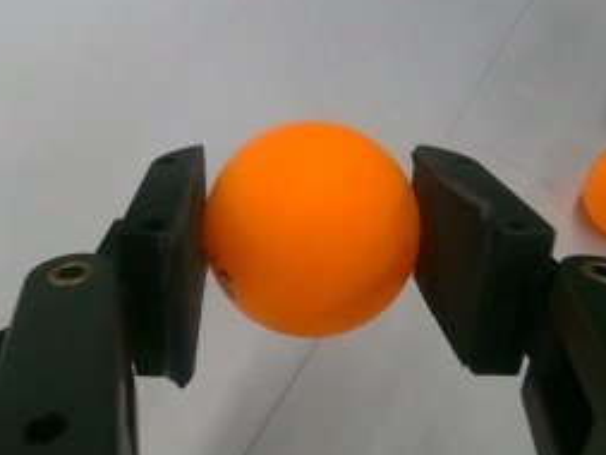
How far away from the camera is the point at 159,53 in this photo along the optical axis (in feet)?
0.749

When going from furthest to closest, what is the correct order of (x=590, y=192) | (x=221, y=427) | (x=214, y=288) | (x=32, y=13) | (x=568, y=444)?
(x=32, y=13) > (x=590, y=192) > (x=214, y=288) > (x=221, y=427) > (x=568, y=444)

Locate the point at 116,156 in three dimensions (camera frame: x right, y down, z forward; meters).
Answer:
(-0.072, -0.027, 0.197)

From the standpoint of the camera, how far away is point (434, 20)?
271 millimetres

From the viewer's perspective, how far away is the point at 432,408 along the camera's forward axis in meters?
0.166

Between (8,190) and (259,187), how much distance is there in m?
0.141

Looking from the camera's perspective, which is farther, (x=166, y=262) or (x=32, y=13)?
(x=32, y=13)

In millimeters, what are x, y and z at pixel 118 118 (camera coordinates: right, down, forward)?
(-75, -44, 206)

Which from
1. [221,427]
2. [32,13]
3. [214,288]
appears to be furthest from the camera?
[32,13]

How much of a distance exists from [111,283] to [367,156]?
0.147ft

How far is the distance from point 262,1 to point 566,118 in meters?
0.155

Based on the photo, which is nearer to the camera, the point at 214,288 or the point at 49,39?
the point at 214,288

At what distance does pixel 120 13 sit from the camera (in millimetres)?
239

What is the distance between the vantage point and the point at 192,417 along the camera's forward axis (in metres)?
0.152

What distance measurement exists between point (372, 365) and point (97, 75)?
162mm

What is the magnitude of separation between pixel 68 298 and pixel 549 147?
0.224 metres

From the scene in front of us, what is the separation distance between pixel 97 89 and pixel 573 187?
0.204 metres

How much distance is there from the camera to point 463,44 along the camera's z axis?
0.265 metres

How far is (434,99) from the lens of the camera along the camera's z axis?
9.45 inches

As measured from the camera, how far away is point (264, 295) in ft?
0.275

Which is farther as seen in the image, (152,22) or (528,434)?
(152,22)

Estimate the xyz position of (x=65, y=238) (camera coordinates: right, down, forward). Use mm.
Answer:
(-82, 4, 176)

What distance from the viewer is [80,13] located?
0.235 meters
